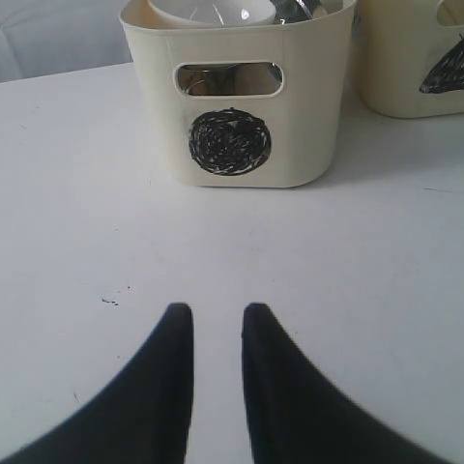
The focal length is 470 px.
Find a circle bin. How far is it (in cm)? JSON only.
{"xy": [237, 97], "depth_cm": 36.6}
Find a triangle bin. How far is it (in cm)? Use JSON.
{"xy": [445, 58], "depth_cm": 45.0}
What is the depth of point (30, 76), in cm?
76.4
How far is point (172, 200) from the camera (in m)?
0.444
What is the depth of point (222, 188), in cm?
44.9
